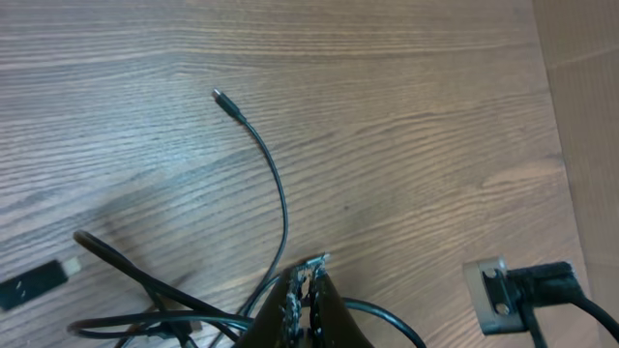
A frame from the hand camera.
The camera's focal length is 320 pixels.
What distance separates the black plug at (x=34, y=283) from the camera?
Its depth is about 23.2 centimetres.
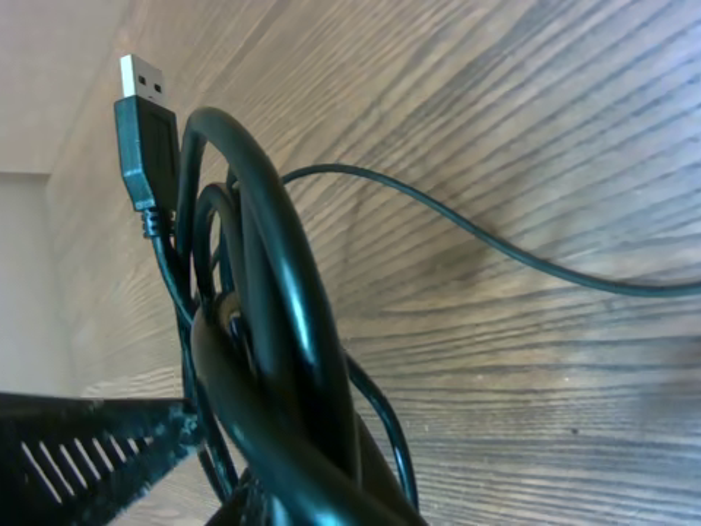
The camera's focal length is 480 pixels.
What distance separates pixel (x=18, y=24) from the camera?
Its depth is about 48.3 centimetres.
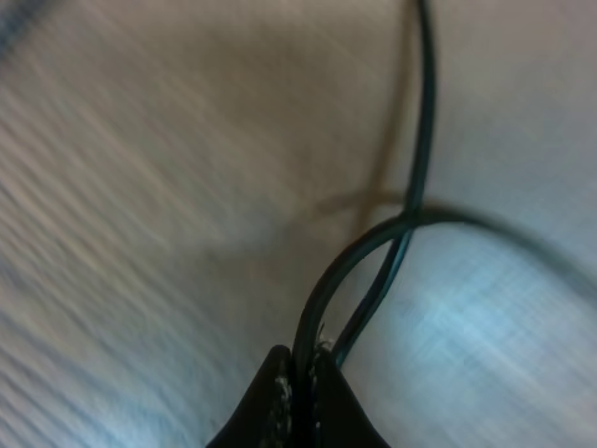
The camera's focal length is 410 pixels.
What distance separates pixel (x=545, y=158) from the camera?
Its depth is about 13.4 centimetres.
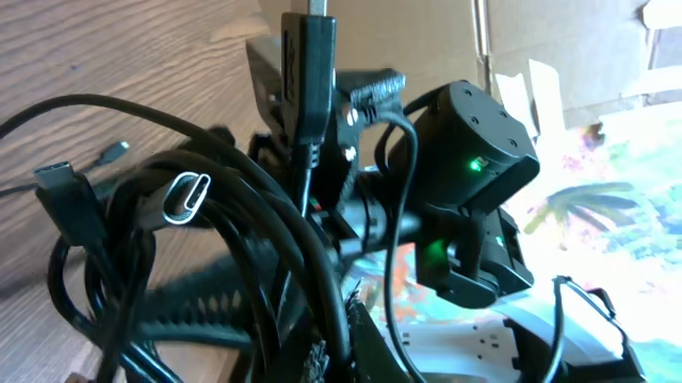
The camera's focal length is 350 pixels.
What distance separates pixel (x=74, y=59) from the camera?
Its depth is about 33.0 centimetres.
